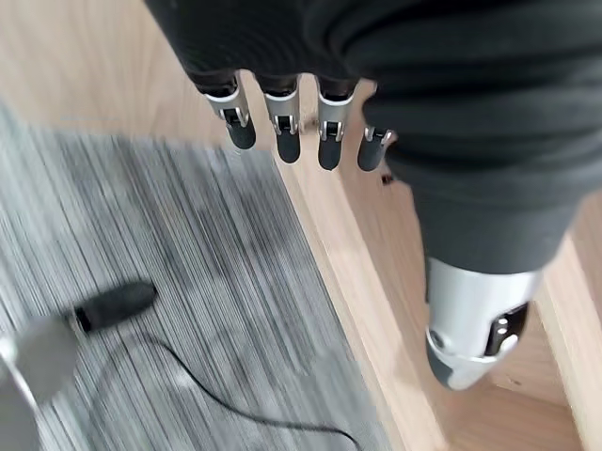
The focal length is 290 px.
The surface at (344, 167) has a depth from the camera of 68 centimeters.
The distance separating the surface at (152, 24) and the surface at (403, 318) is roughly 69 centimeters.
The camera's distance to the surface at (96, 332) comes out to 48 centimeters.
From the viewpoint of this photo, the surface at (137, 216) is 53 centimeters away.
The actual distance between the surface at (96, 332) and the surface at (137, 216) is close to 20 centimeters.
